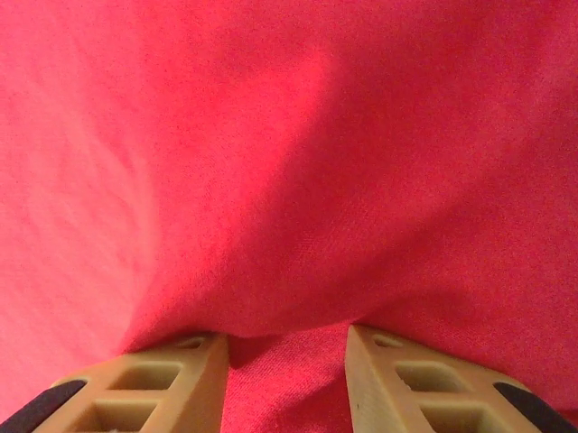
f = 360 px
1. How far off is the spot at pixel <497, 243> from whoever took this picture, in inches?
The spot at pixel <497, 243> appears at a camera distance of 2.8 inches.
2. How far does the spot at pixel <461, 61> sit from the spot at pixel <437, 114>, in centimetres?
The spot at pixel <437, 114> and the spot at pixel <461, 61> sit about 1.0 centimetres from each other.
